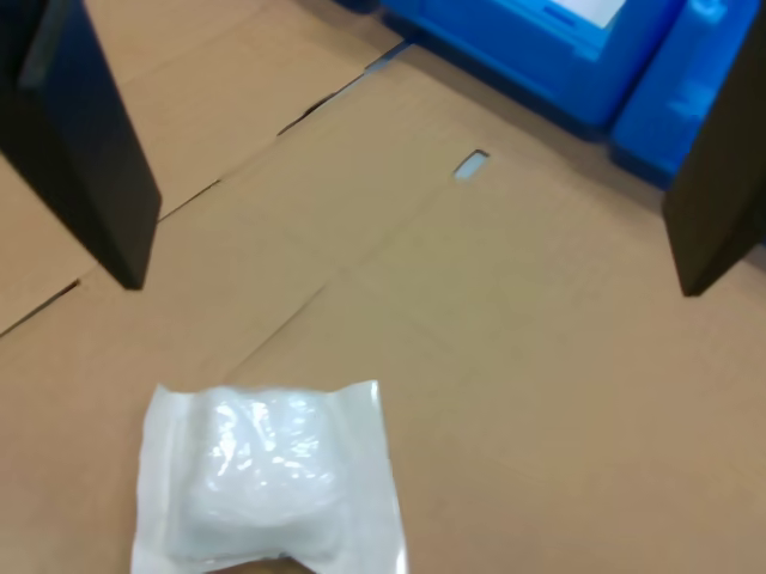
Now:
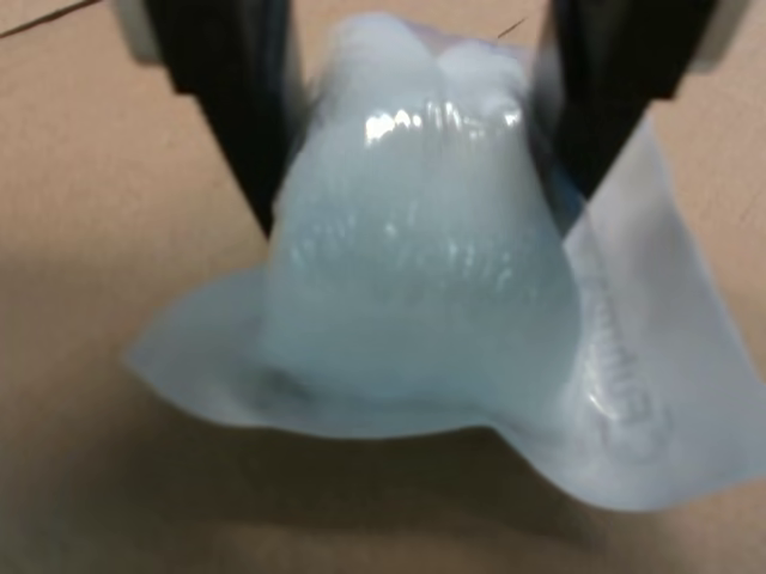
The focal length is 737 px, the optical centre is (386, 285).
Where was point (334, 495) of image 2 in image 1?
out of view
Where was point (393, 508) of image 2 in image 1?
out of view
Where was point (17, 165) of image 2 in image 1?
[39, 417]
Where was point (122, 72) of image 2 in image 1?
[92, 343]
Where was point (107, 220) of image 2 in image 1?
[87, 450]
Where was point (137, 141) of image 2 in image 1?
[101, 395]
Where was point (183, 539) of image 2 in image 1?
out of view
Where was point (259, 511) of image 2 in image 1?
out of view
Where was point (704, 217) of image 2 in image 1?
[400, 427]
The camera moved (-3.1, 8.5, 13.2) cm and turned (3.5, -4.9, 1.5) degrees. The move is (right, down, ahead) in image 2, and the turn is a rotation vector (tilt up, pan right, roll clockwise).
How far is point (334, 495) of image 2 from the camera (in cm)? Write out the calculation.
Same point in image 1: out of view, so can't triangulate
Estimated depth ≈ 9.9 cm
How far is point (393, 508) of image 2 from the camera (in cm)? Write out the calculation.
Same point in image 1: out of view, so can't triangulate
Estimated depth ≈ 9.9 cm
